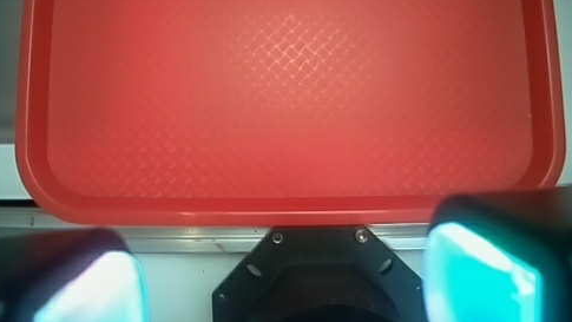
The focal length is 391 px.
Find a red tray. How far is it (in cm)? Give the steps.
Pixel: (283, 204)
Opposite edges: (21, 32), (555, 32)
Apparent size = 555 − 21 = 534 px
True size ≈ 40.3 cm
Distance from the camera = focal length × true size ÷ apparent size = 391 × 40.3 ÷ 534 = 29.5 cm
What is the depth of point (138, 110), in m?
0.289
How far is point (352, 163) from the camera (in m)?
0.289
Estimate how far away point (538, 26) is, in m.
0.292
